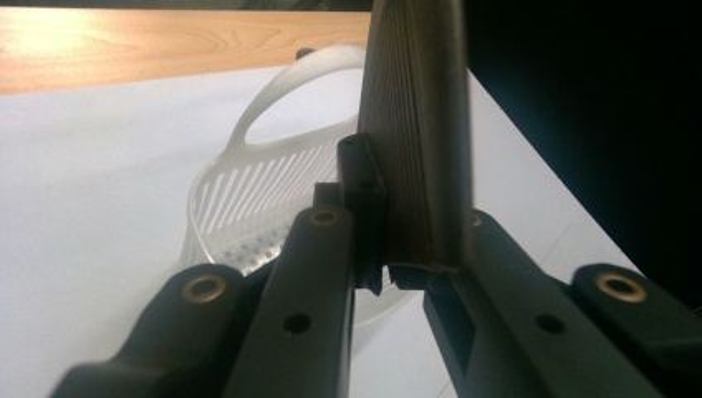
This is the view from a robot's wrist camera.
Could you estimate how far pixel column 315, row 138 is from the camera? The depth is 0.185 m.
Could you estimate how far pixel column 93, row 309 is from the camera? The depth is 0.179 m.
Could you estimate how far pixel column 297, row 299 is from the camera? The depth is 0.060 m.
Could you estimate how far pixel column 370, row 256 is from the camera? The depth is 0.093 m.
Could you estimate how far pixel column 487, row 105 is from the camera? The depth is 0.507 m.
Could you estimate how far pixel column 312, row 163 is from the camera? The depth is 0.217 m.
